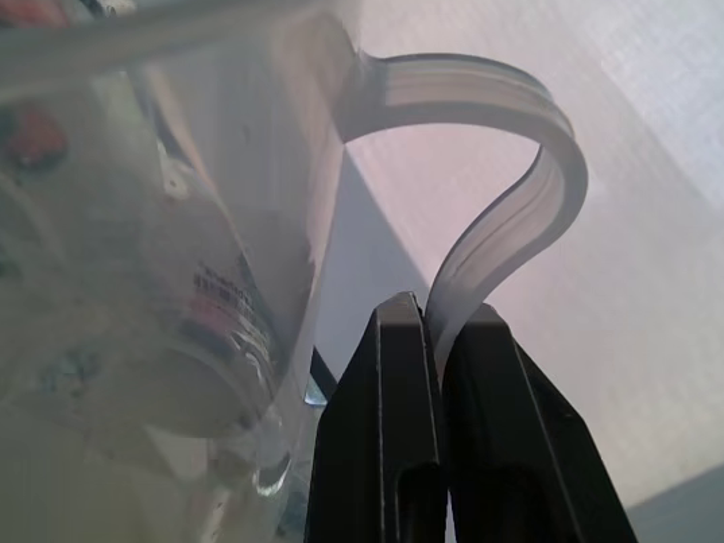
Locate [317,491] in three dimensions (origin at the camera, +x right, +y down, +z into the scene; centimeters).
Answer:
(-0.5, 2.5, 6.1)

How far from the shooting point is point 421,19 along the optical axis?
45.3cm

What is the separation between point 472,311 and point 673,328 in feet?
1.441

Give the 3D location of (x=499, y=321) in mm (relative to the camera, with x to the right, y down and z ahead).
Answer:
(20, 7, 80)

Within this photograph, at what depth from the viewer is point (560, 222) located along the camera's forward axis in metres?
0.078

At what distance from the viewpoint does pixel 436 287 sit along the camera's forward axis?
8.3 cm

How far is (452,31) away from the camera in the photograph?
45.1 cm

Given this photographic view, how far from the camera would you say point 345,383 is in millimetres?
73

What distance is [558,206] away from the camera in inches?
3.03

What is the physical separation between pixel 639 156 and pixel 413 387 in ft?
1.391

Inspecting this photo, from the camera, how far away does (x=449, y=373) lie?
7.7 cm

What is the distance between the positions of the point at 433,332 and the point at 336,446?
0.080 feet

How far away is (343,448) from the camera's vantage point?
2.53 inches

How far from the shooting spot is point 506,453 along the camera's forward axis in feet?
0.207

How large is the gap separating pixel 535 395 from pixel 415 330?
0.060 ft

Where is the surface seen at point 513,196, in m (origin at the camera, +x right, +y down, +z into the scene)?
(0.022, -0.011, 0.080)
